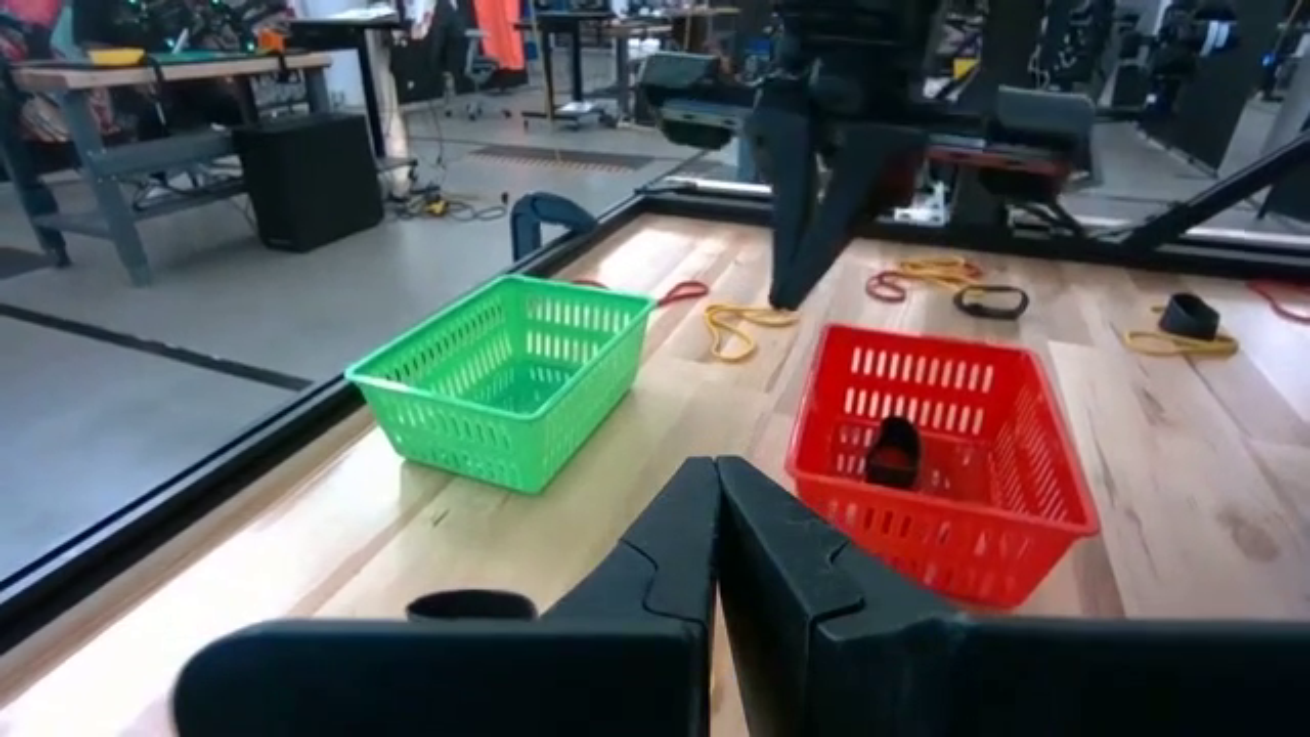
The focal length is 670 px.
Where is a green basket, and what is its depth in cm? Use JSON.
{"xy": [494, 387], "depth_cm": 42.5}
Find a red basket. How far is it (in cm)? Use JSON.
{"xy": [975, 531], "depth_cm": 24.8}
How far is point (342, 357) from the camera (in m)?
2.330
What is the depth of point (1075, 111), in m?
0.232
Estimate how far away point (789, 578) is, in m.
0.066
